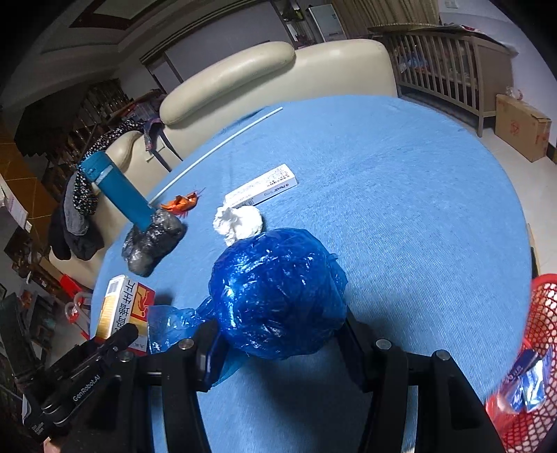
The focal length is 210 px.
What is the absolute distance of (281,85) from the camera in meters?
0.570

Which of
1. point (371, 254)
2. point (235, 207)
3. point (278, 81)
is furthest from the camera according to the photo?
point (278, 81)

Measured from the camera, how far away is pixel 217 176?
41.6 centimetres

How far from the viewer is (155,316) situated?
104 millimetres

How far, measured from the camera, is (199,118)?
0.621m

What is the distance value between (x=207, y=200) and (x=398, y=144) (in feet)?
1.087

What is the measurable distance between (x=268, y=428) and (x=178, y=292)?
0.636 ft

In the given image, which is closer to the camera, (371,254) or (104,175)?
(371,254)

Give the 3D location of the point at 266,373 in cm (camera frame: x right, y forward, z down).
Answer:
(-1.2, 14.7, 10.0)

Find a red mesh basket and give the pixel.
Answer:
[536, 366]

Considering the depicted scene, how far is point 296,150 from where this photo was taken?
0.352 meters

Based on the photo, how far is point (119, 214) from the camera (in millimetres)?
833

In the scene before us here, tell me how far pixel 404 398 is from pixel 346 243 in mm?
159

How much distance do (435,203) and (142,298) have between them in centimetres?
32.7

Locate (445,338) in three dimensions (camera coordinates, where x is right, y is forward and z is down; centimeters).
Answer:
(11.7, 10.9, 6.6)

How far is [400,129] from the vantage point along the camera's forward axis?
0.280 m

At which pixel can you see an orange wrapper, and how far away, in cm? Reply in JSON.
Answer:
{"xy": [183, 202], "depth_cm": 35.7}

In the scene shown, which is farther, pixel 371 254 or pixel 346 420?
pixel 371 254

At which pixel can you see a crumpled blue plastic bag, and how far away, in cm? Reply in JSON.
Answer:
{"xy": [279, 293], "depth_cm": 7.8}

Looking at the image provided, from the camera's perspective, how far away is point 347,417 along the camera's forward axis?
0.344 ft
